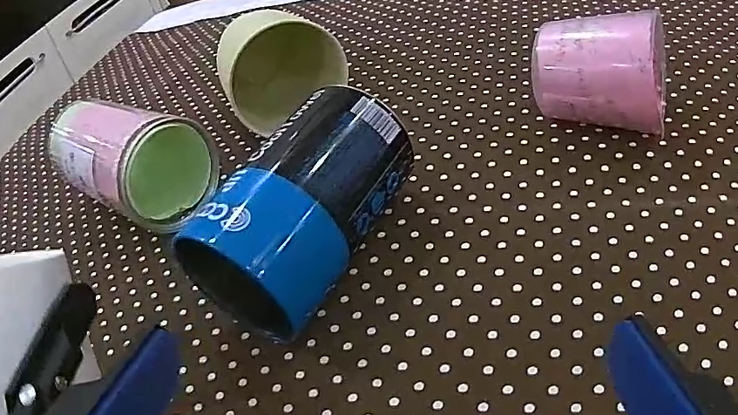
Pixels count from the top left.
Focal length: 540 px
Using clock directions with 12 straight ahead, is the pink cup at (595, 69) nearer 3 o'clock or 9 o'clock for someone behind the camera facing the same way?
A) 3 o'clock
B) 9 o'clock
A)
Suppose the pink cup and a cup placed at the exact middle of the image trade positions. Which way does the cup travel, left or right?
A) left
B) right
B)
